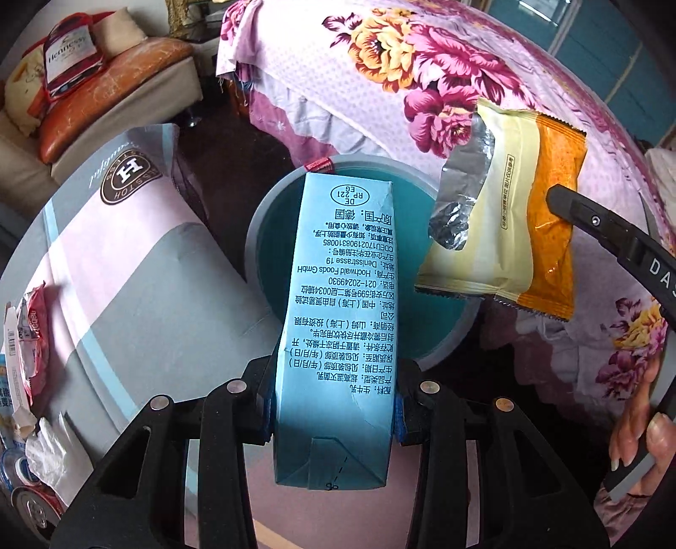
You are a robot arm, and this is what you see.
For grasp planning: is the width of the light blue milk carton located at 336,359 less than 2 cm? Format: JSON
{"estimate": false}

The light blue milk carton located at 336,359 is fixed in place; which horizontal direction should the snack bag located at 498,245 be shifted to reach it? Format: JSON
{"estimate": "left"}

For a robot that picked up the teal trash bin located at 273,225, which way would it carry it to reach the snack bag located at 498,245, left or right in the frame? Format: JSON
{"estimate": "right"}

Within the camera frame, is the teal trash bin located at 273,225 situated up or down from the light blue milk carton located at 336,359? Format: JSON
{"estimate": "up"}

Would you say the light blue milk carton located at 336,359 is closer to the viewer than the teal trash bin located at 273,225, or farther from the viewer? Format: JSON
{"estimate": "closer"}

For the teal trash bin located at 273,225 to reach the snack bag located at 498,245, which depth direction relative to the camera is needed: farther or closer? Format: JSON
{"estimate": "closer"}

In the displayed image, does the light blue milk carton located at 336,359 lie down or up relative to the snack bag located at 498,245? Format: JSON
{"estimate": "down"}

